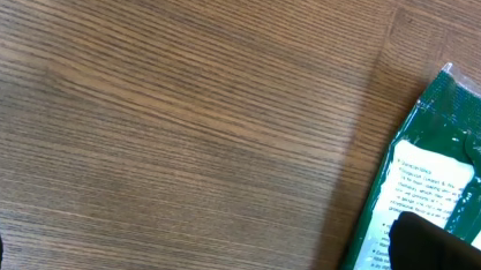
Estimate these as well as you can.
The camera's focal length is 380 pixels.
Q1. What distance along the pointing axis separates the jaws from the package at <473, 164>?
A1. Roughly 10.6cm.

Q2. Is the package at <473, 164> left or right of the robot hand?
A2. Right.

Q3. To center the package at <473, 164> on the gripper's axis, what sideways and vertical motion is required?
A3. 16.0cm to the right, then 5.3cm down.

